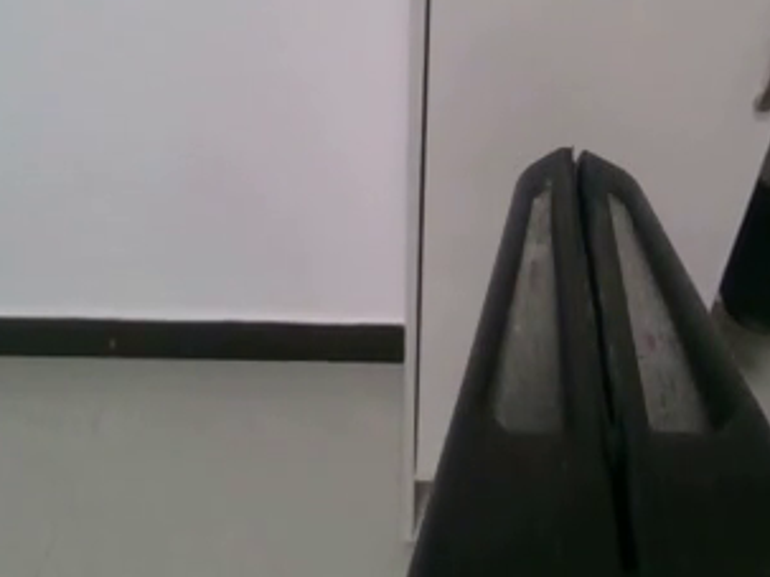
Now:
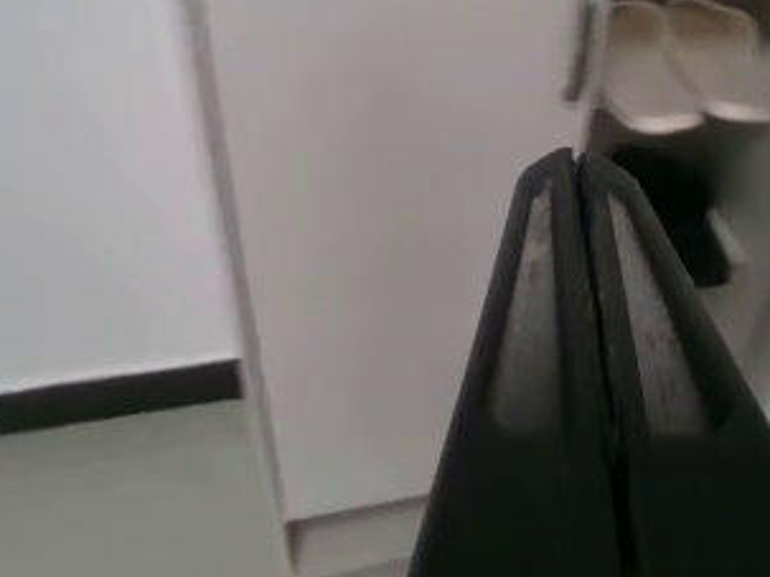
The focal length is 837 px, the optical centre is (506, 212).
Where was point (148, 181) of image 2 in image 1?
[335, 146]
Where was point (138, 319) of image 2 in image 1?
[304, 273]
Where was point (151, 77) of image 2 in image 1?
[353, 49]
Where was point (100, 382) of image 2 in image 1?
[262, 326]
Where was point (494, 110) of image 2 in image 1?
[685, 112]
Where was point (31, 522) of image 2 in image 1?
[187, 443]
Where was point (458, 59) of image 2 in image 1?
[659, 59]
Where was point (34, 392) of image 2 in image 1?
[204, 326]
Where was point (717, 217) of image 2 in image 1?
out of view
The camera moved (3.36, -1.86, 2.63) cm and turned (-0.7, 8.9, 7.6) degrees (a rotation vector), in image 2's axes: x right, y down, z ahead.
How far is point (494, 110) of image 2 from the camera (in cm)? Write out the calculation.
Match in image 1: (685, 112)
Lens distortion: small
Without the rotation = (685, 112) rotated by (0.7, -8.9, -7.6) degrees = (538, 90)
Disparity in x = 538 - 494 = 44 px
Pixels from centre = 538 - 506 = 32 px
Depth = (focal length * move right - pixels from centre * move ahead) / disparity = (837 * 3.36 - 32 * 2.63) / 44 = (2812.32 - 84.16) / 44 = 2728.16 / 44 = 62.0 cm
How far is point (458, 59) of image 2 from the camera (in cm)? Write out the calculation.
Match in image 1: (659, 59)
Lens distortion: small
Without the rotation = (659, 59) rotated by (0.7, -8.9, -7.6) degrees = (506, 41)
Disparity in x = 506 - 458 = 48 px
Pixels from centre = 506 - 506 = 0 px
Depth = (focal length * move right - pixels from centre * move ahead) / disparity = (837 * 3.36 - 0 * 2.63) / 48 = (2812.32 - 0) / 48 = 2812.32 / 48 = 58.6 cm
